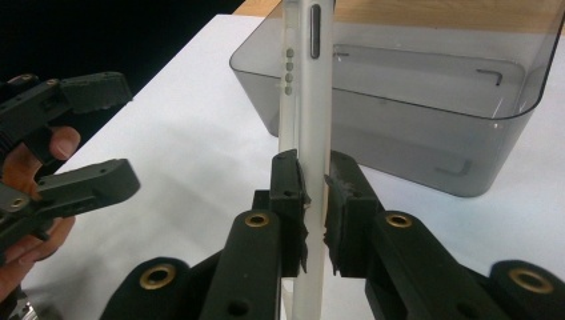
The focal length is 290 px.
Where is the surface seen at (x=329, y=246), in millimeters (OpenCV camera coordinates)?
(14, 26, 86)

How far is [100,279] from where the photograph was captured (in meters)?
0.299

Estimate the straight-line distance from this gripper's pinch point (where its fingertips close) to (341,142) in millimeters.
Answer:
154

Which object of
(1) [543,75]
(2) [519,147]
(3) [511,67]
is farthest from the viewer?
(3) [511,67]

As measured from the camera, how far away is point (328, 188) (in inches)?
3.58

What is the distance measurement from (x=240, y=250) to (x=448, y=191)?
0.223 metres

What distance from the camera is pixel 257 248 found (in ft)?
0.203

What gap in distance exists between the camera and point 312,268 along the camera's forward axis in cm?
9.3

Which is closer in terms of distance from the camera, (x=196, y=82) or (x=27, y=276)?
(x=27, y=276)

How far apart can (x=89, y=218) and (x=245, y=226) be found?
0.370 metres

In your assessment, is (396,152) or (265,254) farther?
(396,152)

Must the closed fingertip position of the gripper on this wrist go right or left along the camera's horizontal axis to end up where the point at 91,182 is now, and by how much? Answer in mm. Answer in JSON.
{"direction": "left", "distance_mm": 99}

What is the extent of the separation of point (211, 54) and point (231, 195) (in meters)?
0.289

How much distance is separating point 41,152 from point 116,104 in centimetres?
5.9

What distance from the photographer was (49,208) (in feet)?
0.442

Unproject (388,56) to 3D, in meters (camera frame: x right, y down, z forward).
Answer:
(0.128, -0.123, 0.346)

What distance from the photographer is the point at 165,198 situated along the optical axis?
33.2cm

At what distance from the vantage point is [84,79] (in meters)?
0.212

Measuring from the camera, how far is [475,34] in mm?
322

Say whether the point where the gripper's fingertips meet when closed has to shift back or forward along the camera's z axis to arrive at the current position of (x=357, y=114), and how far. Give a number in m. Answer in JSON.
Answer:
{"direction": "forward", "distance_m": 0.102}

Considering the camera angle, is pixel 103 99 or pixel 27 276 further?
pixel 27 276

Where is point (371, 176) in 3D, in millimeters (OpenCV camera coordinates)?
(82, 16, 266)

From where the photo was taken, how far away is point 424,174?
0.231 metres

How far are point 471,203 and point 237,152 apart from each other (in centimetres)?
23.2

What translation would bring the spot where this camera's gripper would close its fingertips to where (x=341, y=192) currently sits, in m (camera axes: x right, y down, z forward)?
(0.008, 0.003, -0.033)

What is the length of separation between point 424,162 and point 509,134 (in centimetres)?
6.3

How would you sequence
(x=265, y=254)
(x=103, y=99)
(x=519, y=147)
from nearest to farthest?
1. (x=265, y=254)
2. (x=103, y=99)
3. (x=519, y=147)
